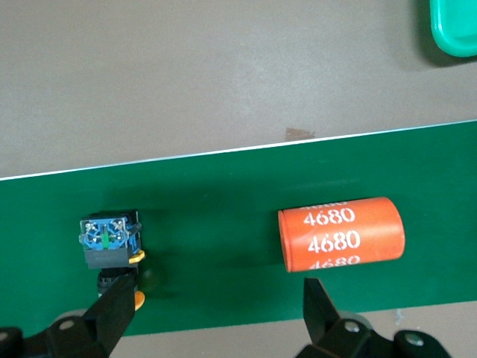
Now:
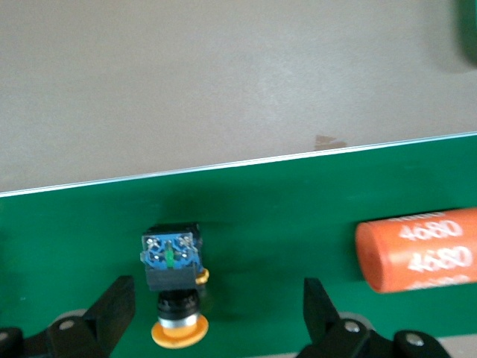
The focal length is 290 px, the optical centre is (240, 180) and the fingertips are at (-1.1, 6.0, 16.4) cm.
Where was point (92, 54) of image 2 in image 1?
[80, 50]
